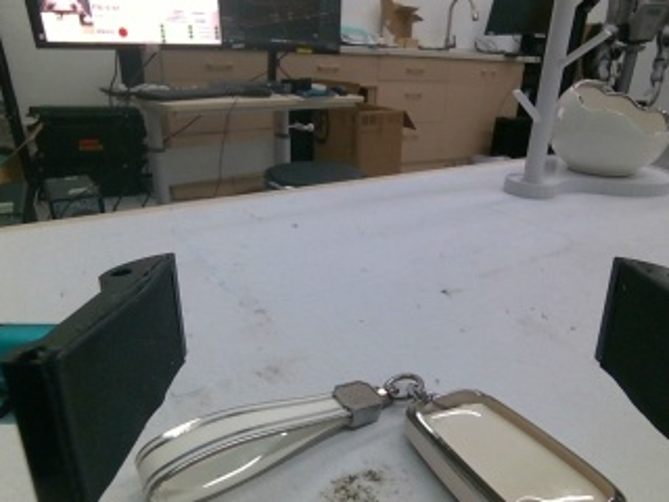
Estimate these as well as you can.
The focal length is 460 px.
Query: Going by depth from the camera, is point <331, 101> the nearer one relative to the fob at <509, 457>?
[1] Yes
[2] No
Result: 2
Query: From this vantage point, how far off is point <195, 147>?
[1] 3.0 ft
[2] 6.2 ft
Result: 2
Query: Point <412, 88> to the fob at <509, 457>, how far?
[1] 6.4 ft
[2] 9.5 ft
Result: 2
Query: Give me the depth of point <561, 143>.
[1] 0.9 ft
[2] 0.4 ft
[3] 1.8 ft
Result: 3
Query: Is point <442, 28> further away from the camera than point <40, 86>?
[1] No
[2] Yes
Result: 2
Query: Ranking point <42, 145> and point <412, 88> by distance from the camera, which comes out farther?
[1] point <42, 145>
[2] point <412, 88>
Result: 2
Query: Could you tell me how far apart point <42, 145> and point <561, 143> really are?
[1] 16.6 ft
[2] 1.9 ft
[3] 4.0 ft
[4] 8.1 ft
Result: 4
